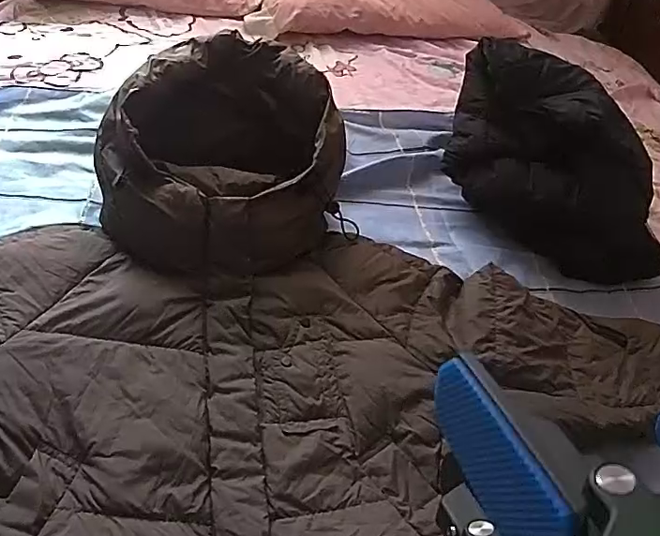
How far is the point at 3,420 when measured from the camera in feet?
1.716

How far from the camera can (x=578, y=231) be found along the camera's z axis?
0.898m

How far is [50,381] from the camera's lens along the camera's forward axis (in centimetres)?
57.4

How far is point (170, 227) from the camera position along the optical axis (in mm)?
720

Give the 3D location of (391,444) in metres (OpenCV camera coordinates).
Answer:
(0.077, 0.204, 0.650)

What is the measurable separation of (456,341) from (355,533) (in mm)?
294

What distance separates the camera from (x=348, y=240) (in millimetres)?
857

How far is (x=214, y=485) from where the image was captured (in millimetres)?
569

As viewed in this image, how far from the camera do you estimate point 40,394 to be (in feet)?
1.838

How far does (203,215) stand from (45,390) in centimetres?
29.8

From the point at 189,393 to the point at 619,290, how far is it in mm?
724

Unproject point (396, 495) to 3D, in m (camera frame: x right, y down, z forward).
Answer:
(0.083, 0.253, 0.610)

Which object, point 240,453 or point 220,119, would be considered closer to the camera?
point 240,453

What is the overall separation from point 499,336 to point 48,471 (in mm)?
576

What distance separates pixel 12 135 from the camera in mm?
898

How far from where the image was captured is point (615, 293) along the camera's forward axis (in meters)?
0.907

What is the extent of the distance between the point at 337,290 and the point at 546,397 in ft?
1.059

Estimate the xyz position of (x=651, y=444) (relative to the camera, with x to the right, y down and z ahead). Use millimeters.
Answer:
(453, 248, 682)

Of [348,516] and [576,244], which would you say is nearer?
[348,516]

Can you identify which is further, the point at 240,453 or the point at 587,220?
the point at 587,220

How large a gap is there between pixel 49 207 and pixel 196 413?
41.9cm
